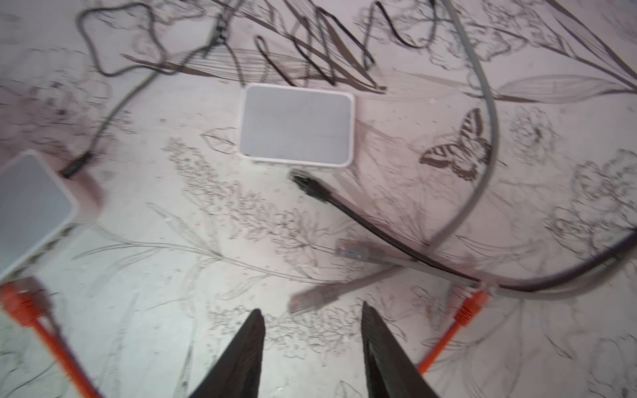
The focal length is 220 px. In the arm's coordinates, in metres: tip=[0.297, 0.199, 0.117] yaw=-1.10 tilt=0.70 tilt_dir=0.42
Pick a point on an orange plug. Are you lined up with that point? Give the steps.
Orange plug: pixel (474, 301)
Spot straight below the gripper: (304, 283)
Gap right in the picture ≈ 0.139 m
Gap up in the picture ≈ -0.011 m
Picture right, in the arm's axes = (cos(yaw), sin(yaw)) = (cos(-1.10), sin(-1.10)) = (0.454, -0.891)
Picture up, in the arm's axes = (-sin(yaw), cos(yaw)) = (0.891, 0.454)
Move = gap right × picture right + gap up × picture up = 0.139 × (0.454, -0.891) + (-0.011) × (0.891, 0.454) = (0.053, -0.129) m
New position = tip + move = (0.297, 0.199) + (0.053, -0.129) = (0.350, 0.070) m
Length of the move = √(0.053² + (-0.129)²) = 0.139 m
Lined up (within 0.02 m)? 0.139 ≥ 0.02, so no
